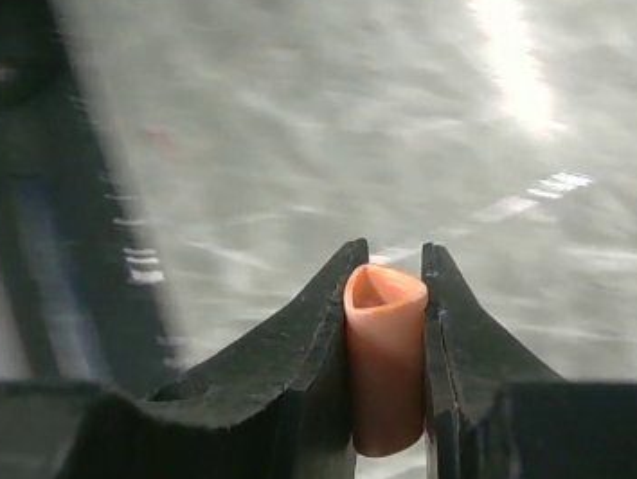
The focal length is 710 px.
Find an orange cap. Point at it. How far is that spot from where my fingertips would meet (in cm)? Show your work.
Where the fingertips would meet: pixel (392, 260), depth ≈ 14.9 cm
Orange cap: pixel (387, 301), depth ≈ 11.5 cm
Ahead = object depth - fingertip depth = 11.5 - 14.9 = -3.4 cm
Right of the fingertips ≈ 0.0 cm
Down from the fingertips ≈ 0.2 cm
Straight-line distance = √(ahead² + right² + down²) = √((-3.4)² + 0.0² + 0.2²) = 3.4 cm
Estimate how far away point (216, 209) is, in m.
0.317
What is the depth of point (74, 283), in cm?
36.2
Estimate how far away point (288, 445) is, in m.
0.065
